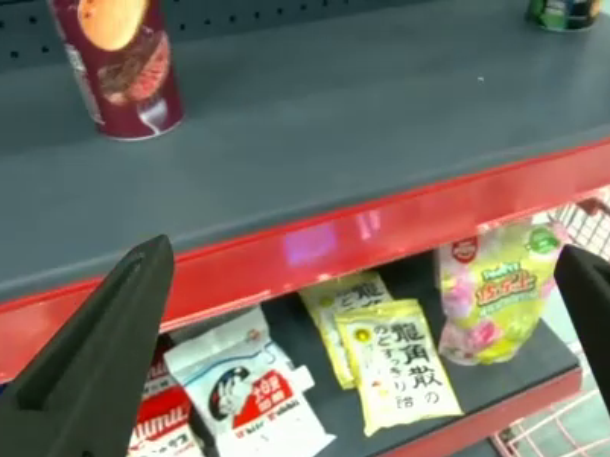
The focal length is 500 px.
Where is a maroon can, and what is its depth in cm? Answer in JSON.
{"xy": [110, 29], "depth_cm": 29.9}
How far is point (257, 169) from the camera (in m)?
0.324
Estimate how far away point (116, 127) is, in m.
0.350
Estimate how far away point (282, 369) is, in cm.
64.8
